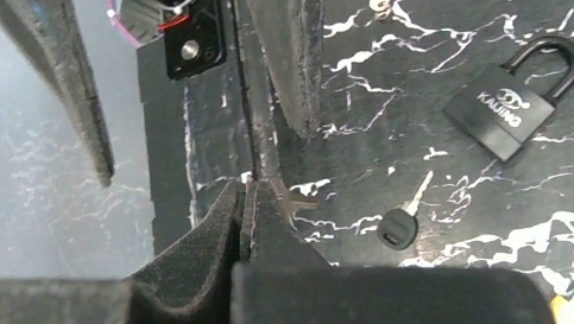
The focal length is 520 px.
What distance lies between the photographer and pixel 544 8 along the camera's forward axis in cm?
35.7

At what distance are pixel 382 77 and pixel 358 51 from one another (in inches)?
1.26

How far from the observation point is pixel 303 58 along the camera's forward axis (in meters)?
0.144

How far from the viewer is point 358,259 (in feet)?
1.311

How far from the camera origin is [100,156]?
135 mm

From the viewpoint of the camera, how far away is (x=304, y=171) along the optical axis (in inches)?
17.10

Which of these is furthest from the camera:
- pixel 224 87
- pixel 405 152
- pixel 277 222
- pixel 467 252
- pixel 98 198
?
pixel 98 198

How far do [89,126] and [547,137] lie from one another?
12.30 inches

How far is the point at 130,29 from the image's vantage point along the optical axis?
1.841 feet

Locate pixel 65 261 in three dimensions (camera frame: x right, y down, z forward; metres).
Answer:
(-0.243, 0.109, 0.565)

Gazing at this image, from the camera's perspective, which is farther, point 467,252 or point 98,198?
point 98,198

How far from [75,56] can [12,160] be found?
0.598 m

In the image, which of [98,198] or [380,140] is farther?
[98,198]

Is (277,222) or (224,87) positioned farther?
(224,87)

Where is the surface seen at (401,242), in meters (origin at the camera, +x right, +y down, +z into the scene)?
(0.083, 0.059, 0.382)

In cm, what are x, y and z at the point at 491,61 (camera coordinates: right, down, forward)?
(14.7, -7.3, 37.0)

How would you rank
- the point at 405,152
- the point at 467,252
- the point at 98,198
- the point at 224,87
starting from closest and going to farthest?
the point at 467,252 → the point at 405,152 → the point at 224,87 → the point at 98,198

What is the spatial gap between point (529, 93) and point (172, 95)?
0.331 meters

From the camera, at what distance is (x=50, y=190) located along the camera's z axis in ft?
1.957

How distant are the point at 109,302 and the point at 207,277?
4.1 cm

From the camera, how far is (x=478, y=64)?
14.73 inches

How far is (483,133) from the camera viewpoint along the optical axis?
0.339 m
